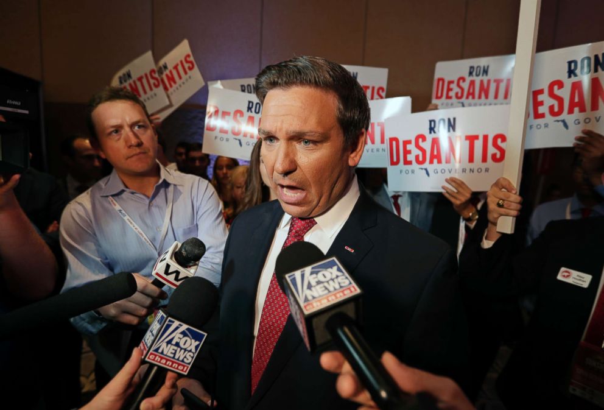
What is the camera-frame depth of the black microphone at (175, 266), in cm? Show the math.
Opposite edges: (156, 286), (201, 241)
Actual size parallel to the image plane ≈ 19.9 cm
Apparent size = √((201 - 156)² + (286 - 241)²) = 64 px
Focal length ≈ 350 px
Depth = focal length · actual size / apparent size = 350 · 19.9 / 64 = 108.8 cm
